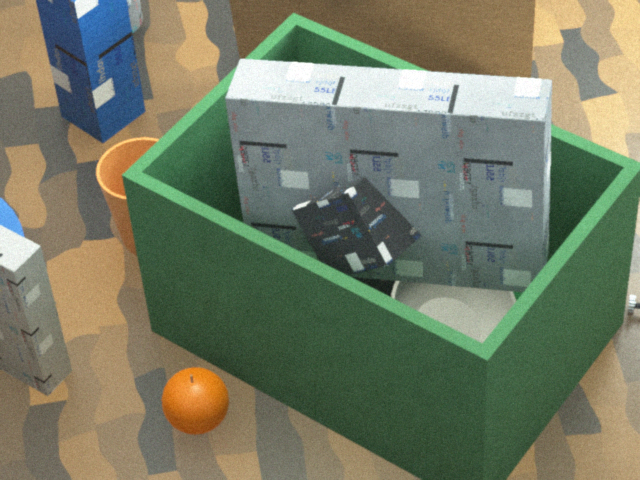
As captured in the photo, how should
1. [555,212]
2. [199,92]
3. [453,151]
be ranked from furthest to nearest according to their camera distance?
[199,92] → [555,212] → [453,151]

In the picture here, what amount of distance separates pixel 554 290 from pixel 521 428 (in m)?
0.154

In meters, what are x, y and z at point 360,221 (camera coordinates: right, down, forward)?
(0.034, -0.015, 1.438)

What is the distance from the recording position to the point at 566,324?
59.32 inches

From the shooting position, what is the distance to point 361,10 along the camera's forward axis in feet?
5.865

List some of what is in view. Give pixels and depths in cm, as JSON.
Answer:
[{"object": "box", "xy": [411, 153], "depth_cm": 141.7}]

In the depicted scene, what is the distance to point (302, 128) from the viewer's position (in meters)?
1.422

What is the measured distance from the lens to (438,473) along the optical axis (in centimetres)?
152.9

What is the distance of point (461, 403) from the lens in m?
1.430

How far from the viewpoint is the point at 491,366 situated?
4.527ft

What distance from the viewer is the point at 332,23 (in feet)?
5.944

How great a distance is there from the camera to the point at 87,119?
1.856 metres

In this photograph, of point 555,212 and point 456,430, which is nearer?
point 456,430

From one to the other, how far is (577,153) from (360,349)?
0.867ft

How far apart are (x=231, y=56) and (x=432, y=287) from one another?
1.654 ft

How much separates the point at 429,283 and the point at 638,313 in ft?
0.867

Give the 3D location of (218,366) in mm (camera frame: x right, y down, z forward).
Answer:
(-98, 122, 1650)

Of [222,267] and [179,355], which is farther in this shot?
[179,355]
